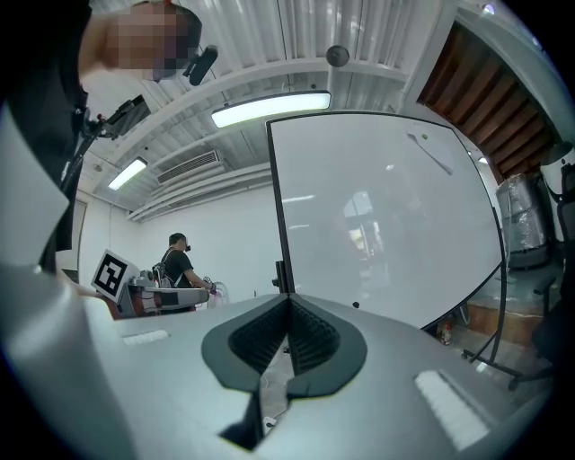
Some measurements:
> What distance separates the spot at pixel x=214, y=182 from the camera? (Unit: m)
2.15 meters
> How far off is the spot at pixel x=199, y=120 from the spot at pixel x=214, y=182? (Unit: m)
1.06 meters
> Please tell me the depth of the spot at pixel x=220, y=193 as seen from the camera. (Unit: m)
2.48 meters
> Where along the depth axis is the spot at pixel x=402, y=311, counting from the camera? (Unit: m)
0.30 meters
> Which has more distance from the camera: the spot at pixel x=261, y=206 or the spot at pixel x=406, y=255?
the spot at pixel x=261, y=206
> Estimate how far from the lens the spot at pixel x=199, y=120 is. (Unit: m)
1.27 meters
